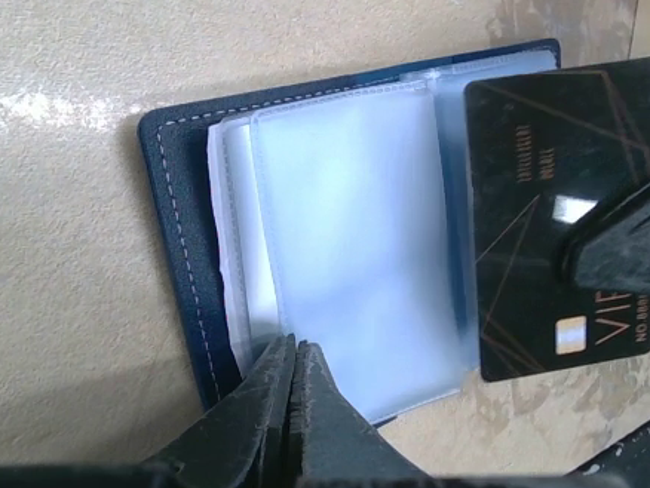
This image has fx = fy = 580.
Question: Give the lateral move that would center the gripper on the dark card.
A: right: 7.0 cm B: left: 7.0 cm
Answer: A

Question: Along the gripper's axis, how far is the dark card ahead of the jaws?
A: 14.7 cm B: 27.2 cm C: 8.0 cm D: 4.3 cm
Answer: D

